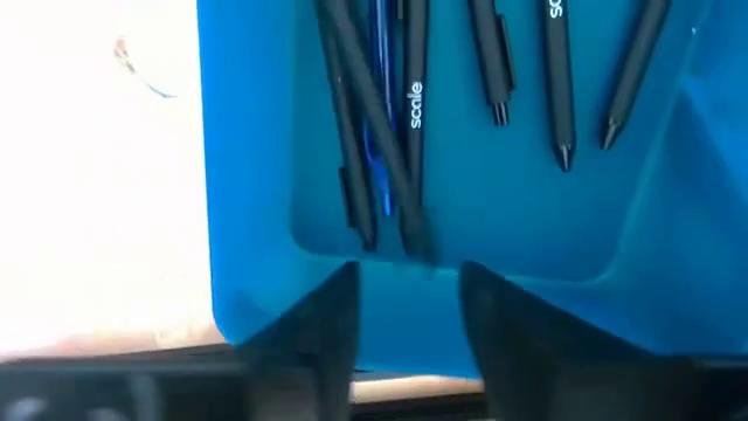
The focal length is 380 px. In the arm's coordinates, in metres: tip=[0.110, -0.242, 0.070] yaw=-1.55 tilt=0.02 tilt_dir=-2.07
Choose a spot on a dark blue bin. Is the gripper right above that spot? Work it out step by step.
Dark blue bin: pixel (258, 176)
Where the gripper would land: (396, 201)
Error right in the image ≈ -0.056 m
Error up in the image ≈ 0.019 m
Image right, in the arm's axes = (cos(yaw), sin(yaw)) = (cos(-1.55), sin(-1.55)) = (0.021, -1.000)
Image up, in the arm's axes = (-sin(yaw), cos(yaw)) = (1.000, 0.021)
Move = error right × image right + error up × image up = -0.056 × (0.021, -1.000) + 0.019 × (1.000, 0.021) = (0.018, 0.056) m
Goal = tip + move = (0.110, -0.242) + (0.018, 0.056) = (0.128, -0.186) m
Length of the move = √(0.018² + 0.056²) = 0.059 m
Lined up (within 0.02 m)? 0.059 ≥ 0.02, so no
